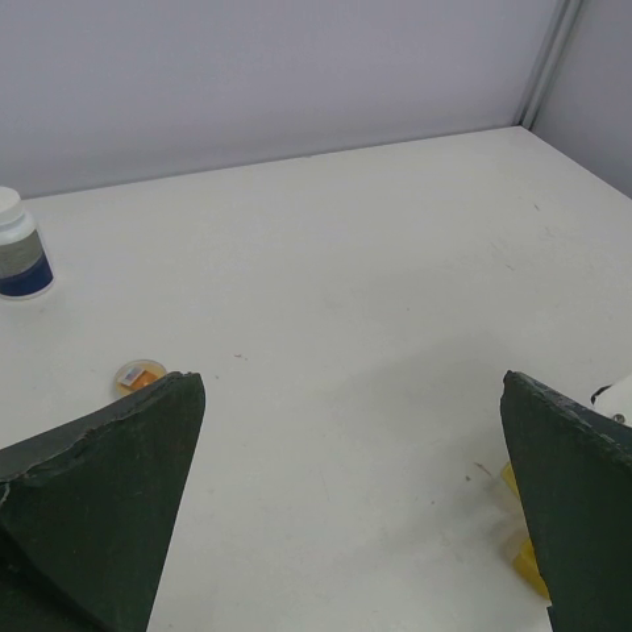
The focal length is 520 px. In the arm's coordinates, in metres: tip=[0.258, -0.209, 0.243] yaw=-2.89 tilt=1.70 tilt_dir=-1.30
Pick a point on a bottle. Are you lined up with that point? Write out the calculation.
Bottle: pixel (3, 236)
Where the gripper would land if lowered vertically: (291, 626)
Gap right in the image ≈ -0.254 m
Gap up in the image ≈ 0.237 m
Image right, in the arm's axes = (cos(yaw), sin(yaw)) = (cos(-2.89), sin(-2.89)) = (-0.969, -0.249)
Image up, in the arm's axes = (-sin(yaw), cos(yaw)) = (0.249, -0.969)
Move = gap right · image right + gap up · image up = -0.254 · (-0.969, -0.249) + 0.237 · (0.249, -0.969) = (0.305, -0.166) m
New position = tip + move = (0.258, -0.209) + (0.305, -0.166) = (0.563, -0.375) m
Length of the move = √(0.305² + (-0.166)²) = 0.347 m
Lined up (within 0.02 m)? 0.347 ≥ 0.02, so no
